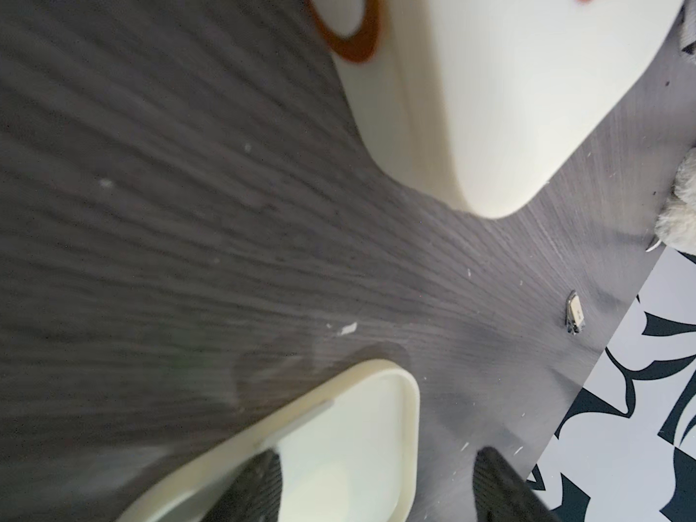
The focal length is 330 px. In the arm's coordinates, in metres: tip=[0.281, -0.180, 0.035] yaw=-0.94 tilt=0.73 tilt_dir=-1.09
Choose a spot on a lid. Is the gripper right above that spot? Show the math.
Lid: at (339, 432)
Where the gripper would land: (334, 426)
Offset right in the image ~ 0.002 m
Offset up in the image ~ -0.004 m
Image right, in the arm's axes = (cos(yaw), sin(yaw)) = (cos(-0.94), sin(-0.94)) = (0.590, -0.808)
Image up, in the arm's axes = (-sin(yaw), cos(yaw)) = (0.808, 0.590)
Move = offset right * image right + offset up * image up = 0.002 * (0.590, -0.808) + (-0.004) * (0.808, 0.590) = (-0.002, -0.004) m
New position = tip + move = (0.281, -0.180) + (-0.002, -0.004) = (0.279, -0.184) m
Length of the move = sqrt((-0.002)**2 + (-0.004)**2) = 0.004 m
Lined up (within 0.02 m)? 0.004 < 0.02, so yes
